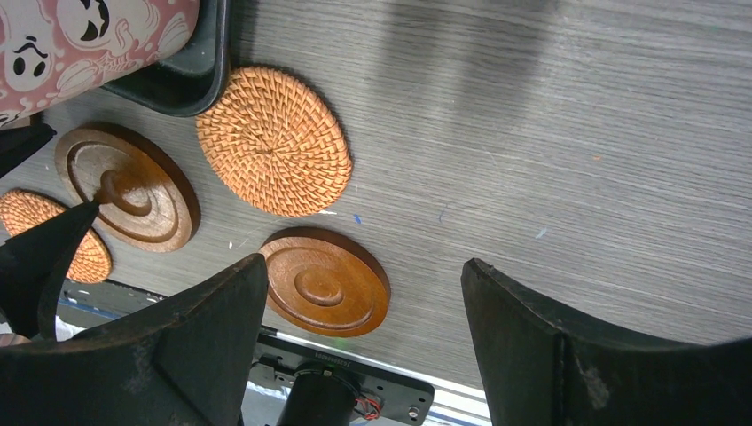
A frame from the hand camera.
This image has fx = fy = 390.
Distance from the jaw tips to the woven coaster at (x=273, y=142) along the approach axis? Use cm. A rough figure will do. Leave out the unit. 10
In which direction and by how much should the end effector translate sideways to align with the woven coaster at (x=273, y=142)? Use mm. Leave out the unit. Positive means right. -55
